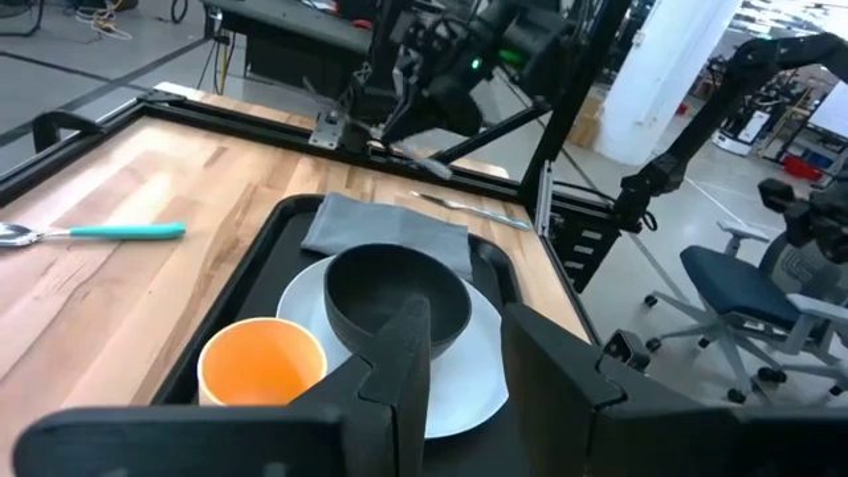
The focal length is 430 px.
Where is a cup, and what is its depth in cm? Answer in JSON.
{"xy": [263, 358], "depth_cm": 35.4}
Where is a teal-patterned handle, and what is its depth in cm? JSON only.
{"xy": [160, 231], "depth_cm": 51.7}
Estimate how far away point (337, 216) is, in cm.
62.7
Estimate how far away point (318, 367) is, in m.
0.330
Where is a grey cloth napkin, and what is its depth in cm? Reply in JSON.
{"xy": [351, 223], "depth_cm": 62.1}
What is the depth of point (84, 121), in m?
0.648
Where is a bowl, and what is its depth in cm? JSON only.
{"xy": [387, 280], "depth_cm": 49.7}
